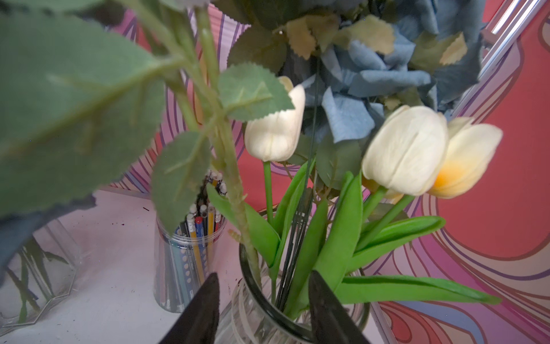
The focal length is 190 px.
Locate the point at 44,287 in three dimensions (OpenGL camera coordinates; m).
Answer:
(-0.257, -0.126, -0.224)

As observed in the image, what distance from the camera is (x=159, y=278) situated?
255mm

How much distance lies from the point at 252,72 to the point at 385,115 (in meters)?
0.085

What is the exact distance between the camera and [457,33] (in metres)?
0.104

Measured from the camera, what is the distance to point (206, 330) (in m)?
0.074

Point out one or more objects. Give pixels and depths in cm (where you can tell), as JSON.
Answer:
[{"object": "thorny green stem", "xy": [234, 191]}, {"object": "ribbed glass vase", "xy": [268, 309]}, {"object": "pencil cup", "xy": [188, 252], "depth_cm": 22.0}]

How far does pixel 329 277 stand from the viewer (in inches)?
4.92

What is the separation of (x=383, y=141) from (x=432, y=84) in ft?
0.206

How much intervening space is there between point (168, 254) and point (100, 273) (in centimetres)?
15.2

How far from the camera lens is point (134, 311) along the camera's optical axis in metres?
0.262

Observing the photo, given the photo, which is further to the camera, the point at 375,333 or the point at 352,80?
the point at 375,333

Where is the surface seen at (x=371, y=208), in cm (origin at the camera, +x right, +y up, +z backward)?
(6.6, -2.2, -12.0)

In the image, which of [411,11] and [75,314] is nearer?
[411,11]

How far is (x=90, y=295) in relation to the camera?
26.1cm

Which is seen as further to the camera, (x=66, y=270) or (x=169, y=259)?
(x=66, y=270)

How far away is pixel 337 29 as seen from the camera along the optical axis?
0.091 meters

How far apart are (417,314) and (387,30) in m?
0.455

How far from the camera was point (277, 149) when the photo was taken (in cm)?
10.9
